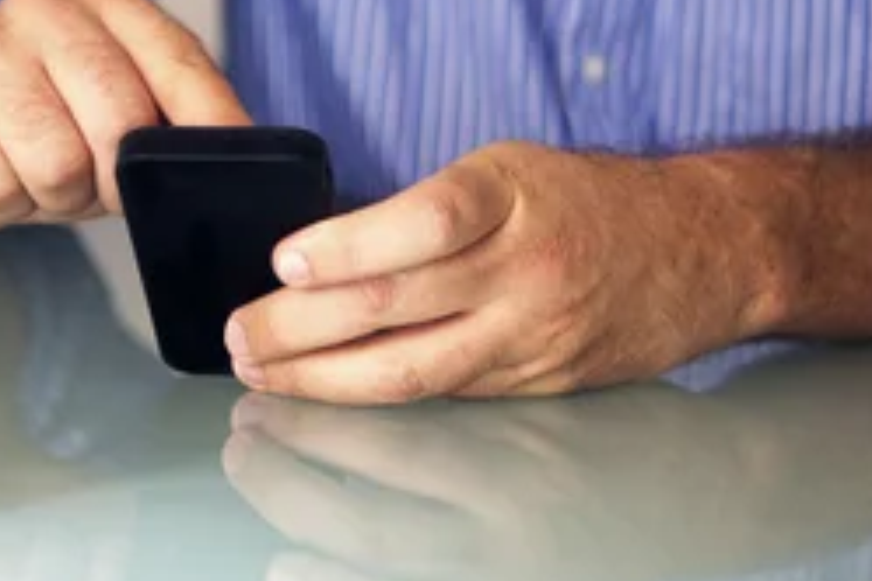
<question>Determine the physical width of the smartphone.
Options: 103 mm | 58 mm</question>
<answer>58 mm</answer>
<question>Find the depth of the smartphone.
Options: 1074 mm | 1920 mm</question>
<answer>1074 mm</answer>
